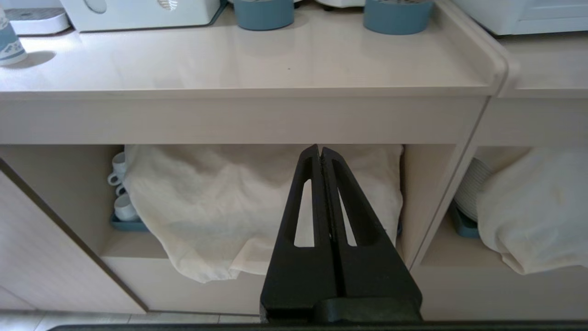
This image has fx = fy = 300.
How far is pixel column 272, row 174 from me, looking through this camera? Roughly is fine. Approximately 70 centimeters.
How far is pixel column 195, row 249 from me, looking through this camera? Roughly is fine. Approximately 78 centimeters.
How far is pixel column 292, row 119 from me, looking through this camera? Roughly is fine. Approximately 45 centimeters.
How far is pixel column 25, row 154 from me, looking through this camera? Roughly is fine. Approximately 60 centimeters.
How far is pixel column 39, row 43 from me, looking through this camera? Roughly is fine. Approximately 58 centimeters.
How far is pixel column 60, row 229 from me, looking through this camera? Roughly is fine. Approximately 68 centimeters.
